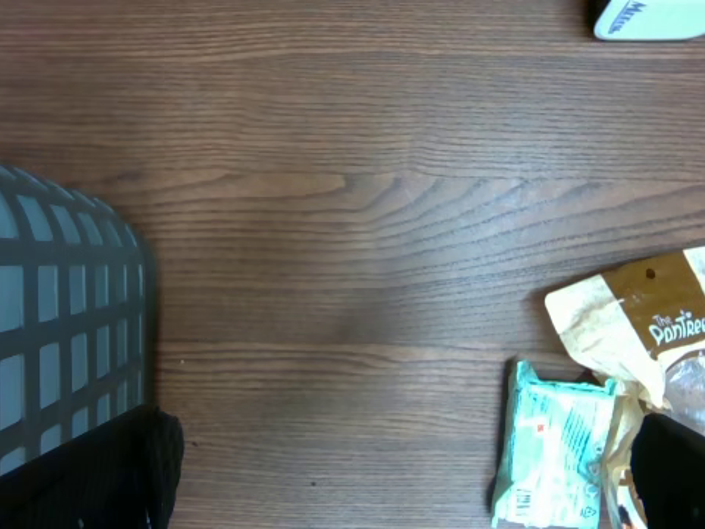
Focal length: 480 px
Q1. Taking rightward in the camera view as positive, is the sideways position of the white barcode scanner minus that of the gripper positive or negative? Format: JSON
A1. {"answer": "positive"}

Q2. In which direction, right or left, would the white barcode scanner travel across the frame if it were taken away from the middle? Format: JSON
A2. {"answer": "right"}

